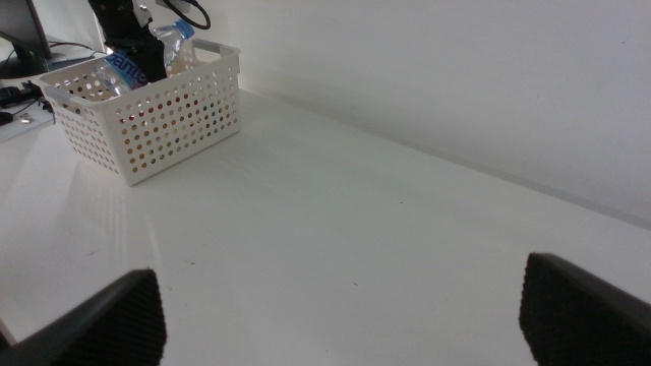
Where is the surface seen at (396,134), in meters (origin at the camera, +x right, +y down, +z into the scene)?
(0.144, -0.093, 0.847)

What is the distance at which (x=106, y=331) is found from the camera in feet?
0.317

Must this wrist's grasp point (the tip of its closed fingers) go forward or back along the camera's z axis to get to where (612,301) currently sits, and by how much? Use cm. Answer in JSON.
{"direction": "back", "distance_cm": 2.6}

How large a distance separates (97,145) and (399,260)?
46.4 cm

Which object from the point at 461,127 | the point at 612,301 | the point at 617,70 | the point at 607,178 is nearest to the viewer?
the point at 612,301

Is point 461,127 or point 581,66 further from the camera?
point 461,127

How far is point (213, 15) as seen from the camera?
1048 millimetres

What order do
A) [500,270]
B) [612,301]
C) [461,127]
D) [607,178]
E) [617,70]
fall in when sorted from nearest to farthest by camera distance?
[612,301] < [500,270] < [617,70] < [607,178] < [461,127]

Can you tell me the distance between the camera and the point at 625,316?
8.7 cm

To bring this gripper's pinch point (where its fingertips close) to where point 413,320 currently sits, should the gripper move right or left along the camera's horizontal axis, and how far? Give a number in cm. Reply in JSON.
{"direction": "right", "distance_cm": 9.0}

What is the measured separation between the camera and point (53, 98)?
668 mm

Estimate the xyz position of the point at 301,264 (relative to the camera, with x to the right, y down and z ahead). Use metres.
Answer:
(-0.020, 0.094, 0.545)

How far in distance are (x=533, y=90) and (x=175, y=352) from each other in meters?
0.570

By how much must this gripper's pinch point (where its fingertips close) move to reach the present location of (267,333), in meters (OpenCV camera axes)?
(-0.059, 0.118, 0.345)

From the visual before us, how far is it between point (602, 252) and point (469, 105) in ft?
0.946

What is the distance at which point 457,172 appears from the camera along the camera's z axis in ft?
2.323

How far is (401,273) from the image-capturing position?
0.530m

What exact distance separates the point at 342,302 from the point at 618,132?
428 millimetres

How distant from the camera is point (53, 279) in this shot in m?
0.539

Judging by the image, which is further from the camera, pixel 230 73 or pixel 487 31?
pixel 230 73

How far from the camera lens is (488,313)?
1.575ft

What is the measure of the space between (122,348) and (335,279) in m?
0.432

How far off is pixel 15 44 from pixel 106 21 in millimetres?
671

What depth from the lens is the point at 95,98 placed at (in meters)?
0.807

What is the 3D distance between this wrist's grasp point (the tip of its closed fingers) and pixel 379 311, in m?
0.384

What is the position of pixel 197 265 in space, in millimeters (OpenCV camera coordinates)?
(-144, 96, 550)
